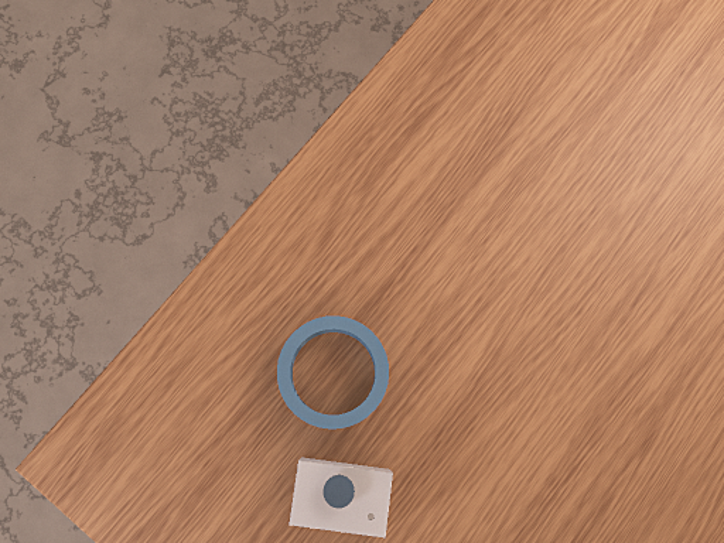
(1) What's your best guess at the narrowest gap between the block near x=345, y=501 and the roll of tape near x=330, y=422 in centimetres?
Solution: 3
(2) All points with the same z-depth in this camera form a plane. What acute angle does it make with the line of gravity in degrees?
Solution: 78
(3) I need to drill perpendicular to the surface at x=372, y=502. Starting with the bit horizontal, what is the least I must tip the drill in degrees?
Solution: 90
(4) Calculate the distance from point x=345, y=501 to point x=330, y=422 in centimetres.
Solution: 7
